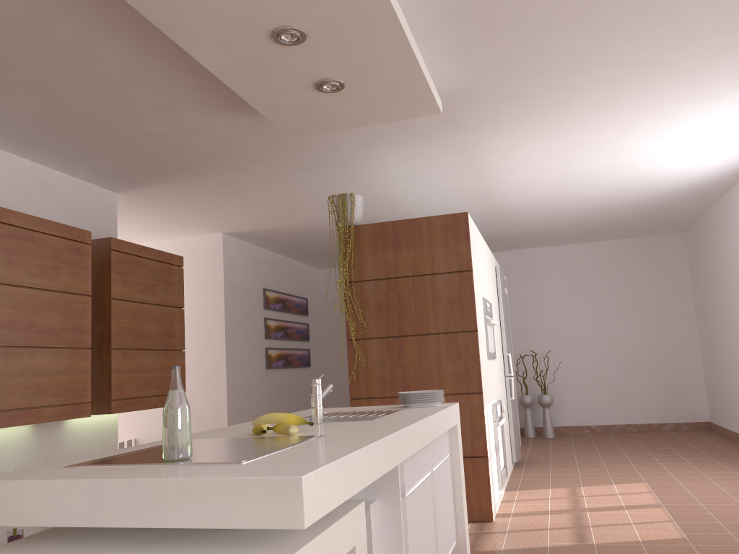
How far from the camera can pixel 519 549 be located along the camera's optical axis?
3.41m

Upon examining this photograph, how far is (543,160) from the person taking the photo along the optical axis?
4907 mm

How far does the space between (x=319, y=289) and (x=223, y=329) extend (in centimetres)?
296

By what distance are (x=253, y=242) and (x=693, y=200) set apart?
4706 millimetres

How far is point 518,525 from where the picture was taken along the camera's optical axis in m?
3.90

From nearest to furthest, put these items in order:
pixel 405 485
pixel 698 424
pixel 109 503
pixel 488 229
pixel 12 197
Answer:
1. pixel 109 503
2. pixel 405 485
3. pixel 12 197
4. pixel 488 229
5. pixel 698 424

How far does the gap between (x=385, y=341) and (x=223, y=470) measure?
298 centimetres

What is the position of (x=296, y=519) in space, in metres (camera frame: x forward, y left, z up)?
(1.24, 0.14, -0.47)

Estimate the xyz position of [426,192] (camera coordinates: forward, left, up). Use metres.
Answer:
(5.61, -0.50, 0.74)

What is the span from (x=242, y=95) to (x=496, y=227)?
4.63 m

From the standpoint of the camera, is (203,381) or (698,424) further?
(698,424)

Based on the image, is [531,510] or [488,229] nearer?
[531,510]

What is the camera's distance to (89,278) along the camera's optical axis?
13.6 ft

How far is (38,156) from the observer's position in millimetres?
4196

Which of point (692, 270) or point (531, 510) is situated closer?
point (531, 510)

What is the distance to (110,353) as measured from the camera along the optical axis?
4.30 metres

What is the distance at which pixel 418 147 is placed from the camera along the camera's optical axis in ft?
14.6

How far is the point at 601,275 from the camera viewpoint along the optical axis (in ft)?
27.9

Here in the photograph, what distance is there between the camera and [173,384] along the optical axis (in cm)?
160

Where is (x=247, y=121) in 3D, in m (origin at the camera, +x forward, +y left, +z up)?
(3.82, 0.73, 0.93)

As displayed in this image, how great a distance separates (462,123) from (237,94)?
155 centimetres

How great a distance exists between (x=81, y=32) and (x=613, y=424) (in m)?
7.60

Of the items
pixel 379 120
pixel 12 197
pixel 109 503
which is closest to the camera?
pixel 109 503
